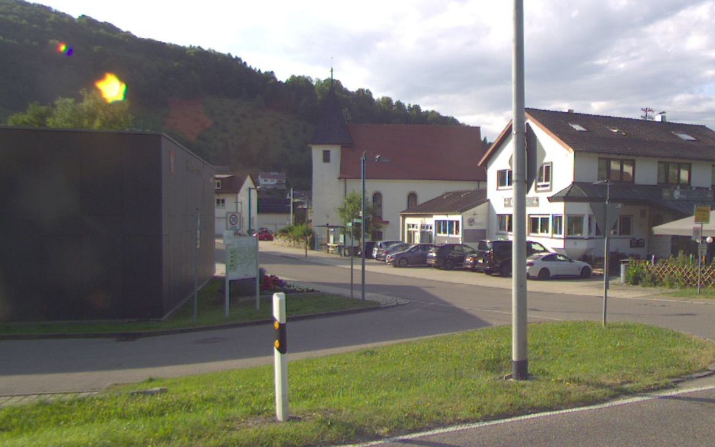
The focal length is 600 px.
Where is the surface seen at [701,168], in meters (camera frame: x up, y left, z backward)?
(3.53, -22.66, -37.33)

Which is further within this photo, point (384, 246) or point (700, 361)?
point (384, 246)

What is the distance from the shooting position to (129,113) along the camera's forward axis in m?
59.7

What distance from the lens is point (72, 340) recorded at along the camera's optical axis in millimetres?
15511

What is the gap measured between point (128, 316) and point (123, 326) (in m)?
2.72

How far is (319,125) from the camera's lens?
7091cm

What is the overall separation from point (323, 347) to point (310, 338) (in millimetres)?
1212

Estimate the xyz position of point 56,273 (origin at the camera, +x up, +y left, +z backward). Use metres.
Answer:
(-1.50, 9.10, -19.41)

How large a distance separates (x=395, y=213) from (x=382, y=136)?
30.4 ft

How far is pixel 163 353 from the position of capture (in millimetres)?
13459

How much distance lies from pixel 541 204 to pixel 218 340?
27.1 metres

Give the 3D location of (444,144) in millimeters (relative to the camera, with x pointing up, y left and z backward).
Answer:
(8780, -10277, -69333)

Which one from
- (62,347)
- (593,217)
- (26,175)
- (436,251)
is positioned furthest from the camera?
(436,251)

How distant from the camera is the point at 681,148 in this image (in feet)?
121

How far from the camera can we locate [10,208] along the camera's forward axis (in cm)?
1922

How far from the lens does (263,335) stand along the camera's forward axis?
14.8 metres

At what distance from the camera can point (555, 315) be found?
47.5ft

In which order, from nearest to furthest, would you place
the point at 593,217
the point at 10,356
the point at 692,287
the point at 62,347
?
the point at 593,217 → the point at 10,356 → the point at 62,347 → the point at 692,287

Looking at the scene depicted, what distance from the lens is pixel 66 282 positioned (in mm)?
19488

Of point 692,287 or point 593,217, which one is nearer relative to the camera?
point 593,217

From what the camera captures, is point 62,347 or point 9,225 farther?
point 9,225

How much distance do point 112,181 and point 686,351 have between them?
55.8 feet

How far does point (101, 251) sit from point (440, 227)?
100 feet
